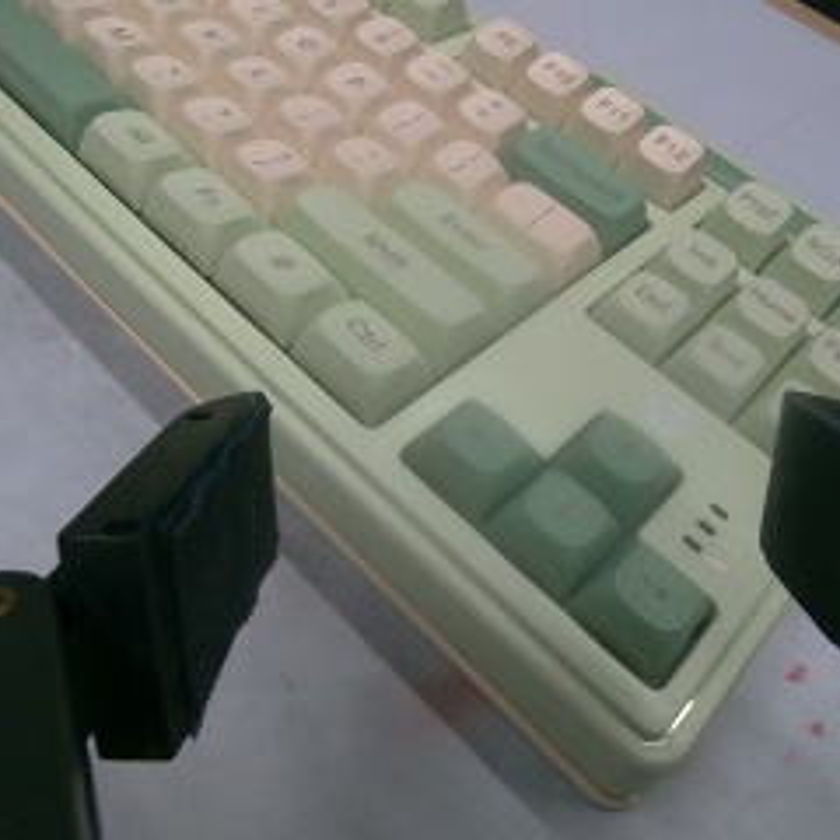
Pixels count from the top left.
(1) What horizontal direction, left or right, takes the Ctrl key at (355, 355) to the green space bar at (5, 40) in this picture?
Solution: left
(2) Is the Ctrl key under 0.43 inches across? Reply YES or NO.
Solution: NO.
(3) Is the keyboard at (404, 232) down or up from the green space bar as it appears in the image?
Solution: down
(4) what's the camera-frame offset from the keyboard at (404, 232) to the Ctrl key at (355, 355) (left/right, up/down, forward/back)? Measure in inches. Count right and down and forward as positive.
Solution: +0, +1, -1
